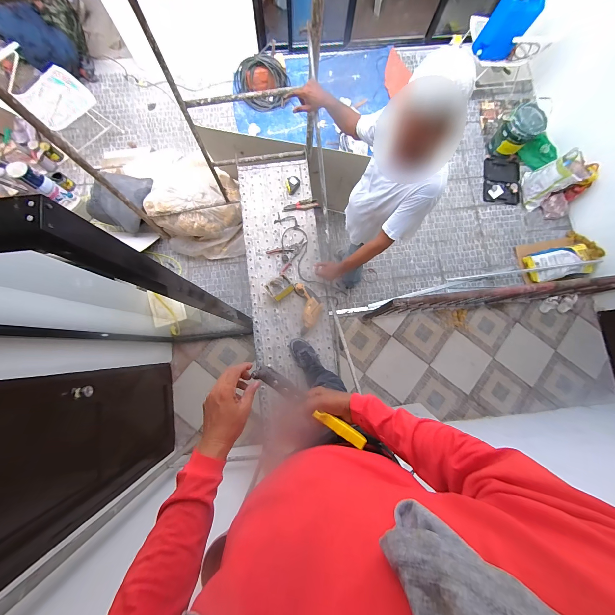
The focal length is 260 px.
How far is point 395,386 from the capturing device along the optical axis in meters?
2.38

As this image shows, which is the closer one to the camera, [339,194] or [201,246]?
[339,194]

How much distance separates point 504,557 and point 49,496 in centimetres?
222.5

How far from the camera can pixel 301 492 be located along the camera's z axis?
315 millimetres

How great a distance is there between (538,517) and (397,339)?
2403 millimetres

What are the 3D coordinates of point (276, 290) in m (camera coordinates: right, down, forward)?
(-0.172, -0.093, 1.457)

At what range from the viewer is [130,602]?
0.28 metres

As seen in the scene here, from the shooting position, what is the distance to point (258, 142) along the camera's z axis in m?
2.04

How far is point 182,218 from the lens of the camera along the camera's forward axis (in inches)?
85.38

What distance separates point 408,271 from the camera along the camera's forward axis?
2.59 meters

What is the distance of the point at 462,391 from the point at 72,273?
9.671 feet

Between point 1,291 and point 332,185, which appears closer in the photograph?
point 1,291

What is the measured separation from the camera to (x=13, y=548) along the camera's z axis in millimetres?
1017

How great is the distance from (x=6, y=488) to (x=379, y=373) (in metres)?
2.45

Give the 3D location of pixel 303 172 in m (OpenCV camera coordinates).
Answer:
(-0.028, -0.845, 1.634)

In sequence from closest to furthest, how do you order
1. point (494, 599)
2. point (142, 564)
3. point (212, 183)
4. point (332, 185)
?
point (494, 599)
point (142, 564)
point (332, 185)
point (212, 183)

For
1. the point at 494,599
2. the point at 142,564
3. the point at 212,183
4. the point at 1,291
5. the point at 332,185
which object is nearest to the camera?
the point at 494,599

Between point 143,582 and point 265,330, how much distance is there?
119.4 centimetres

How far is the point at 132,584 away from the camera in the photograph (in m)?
0.30

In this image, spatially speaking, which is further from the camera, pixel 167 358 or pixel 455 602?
pixel 167 358

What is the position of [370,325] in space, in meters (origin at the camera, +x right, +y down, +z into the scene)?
(0.605, 0.172, 2.502)

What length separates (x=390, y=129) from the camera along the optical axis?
3.238ft

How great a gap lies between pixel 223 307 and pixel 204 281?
1323 mm
